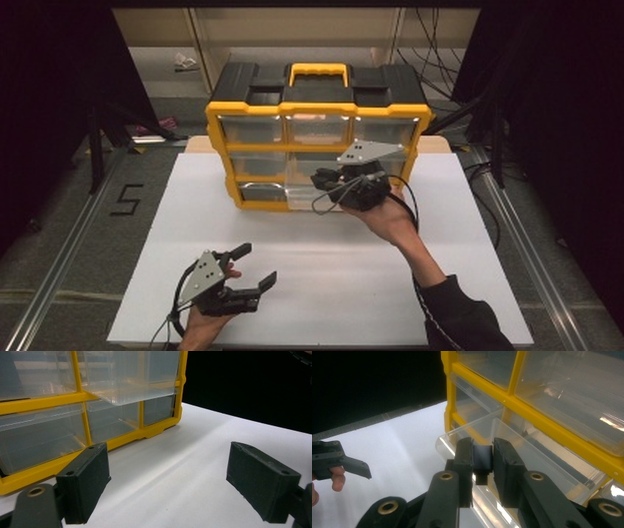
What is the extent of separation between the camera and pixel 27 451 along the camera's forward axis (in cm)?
22.2

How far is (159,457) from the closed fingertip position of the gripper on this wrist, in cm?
20.1

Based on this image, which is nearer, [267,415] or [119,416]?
[119,416]

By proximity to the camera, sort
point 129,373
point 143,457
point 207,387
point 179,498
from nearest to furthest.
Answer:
point 129,373
point 179,498
point 143,457
point 207,387

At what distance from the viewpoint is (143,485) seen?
247 millimetres

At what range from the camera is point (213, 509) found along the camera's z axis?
213mm

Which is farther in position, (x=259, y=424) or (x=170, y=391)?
(x=259, y=424)

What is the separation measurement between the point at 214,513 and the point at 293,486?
0.543 feet

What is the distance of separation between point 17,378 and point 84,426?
0.10 meters

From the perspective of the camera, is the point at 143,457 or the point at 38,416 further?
the point at 143,457

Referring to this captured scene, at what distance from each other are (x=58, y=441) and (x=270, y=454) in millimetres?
406

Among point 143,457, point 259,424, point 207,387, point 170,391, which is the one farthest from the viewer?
point 207,387

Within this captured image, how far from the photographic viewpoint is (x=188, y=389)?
1.27 m

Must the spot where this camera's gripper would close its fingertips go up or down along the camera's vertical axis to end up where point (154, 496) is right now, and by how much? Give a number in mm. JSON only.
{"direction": "down", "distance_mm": 74}

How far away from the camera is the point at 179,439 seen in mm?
380

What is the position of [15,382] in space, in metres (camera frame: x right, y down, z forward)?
(-0.174, -0.070, 0.196)

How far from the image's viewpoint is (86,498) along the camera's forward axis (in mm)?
73

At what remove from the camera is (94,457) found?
0.08 metres

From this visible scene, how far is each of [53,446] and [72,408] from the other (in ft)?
0.21

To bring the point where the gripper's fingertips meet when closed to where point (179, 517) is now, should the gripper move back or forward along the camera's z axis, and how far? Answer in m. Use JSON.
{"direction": "forward", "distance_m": 0.087}

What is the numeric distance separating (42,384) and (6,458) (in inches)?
4.23

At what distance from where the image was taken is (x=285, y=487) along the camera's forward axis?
63 mm

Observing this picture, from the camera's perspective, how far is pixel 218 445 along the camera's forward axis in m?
0.36

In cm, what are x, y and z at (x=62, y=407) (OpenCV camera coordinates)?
(-13.5, -4.6, 22.9)

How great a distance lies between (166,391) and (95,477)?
20.0cm

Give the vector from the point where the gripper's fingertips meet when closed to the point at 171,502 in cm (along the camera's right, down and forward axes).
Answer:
(1.2, 7.9, 10.7)

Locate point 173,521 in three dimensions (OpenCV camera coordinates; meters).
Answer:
(0.021, 0.100, 0.196)
